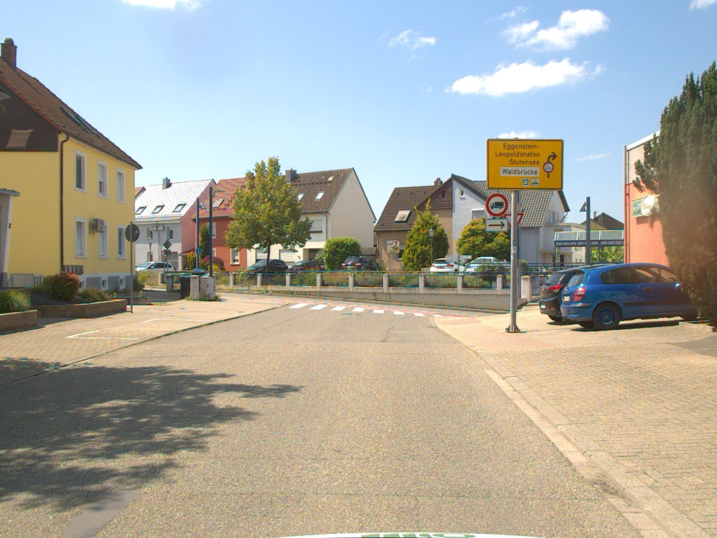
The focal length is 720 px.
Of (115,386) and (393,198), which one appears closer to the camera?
(115,386)

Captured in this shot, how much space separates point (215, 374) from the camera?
1047 cm

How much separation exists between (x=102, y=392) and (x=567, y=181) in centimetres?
1309

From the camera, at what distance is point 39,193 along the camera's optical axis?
3244cm

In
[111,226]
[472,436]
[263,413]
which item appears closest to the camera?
[472,436]

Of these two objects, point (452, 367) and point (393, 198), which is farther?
point (393, 198)

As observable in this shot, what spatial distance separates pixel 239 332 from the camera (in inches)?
767

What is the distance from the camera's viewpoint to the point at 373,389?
356 inches

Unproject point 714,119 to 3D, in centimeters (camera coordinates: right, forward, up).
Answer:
(708, 1416, 282)

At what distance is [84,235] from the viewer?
3576 cm

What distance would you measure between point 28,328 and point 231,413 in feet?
42.9

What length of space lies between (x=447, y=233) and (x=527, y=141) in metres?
49.5

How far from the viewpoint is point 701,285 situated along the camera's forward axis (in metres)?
14.5

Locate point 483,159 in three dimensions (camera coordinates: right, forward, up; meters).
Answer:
(3.22, 18.57, 2.68)

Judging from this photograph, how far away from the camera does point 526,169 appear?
18520 mm

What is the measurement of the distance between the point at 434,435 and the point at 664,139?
10.6 m

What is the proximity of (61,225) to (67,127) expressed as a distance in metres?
4.59

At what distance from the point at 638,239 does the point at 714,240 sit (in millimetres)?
11316

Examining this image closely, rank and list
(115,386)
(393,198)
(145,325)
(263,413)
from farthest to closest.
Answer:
(393,198) → (145,325) → (115,386) → (263,413)

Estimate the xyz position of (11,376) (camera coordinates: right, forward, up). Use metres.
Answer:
(-5.27, 11.16, -1.55)

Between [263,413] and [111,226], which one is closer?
[263,413]

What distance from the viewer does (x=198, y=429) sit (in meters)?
6.75

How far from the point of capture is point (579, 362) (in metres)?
11.1
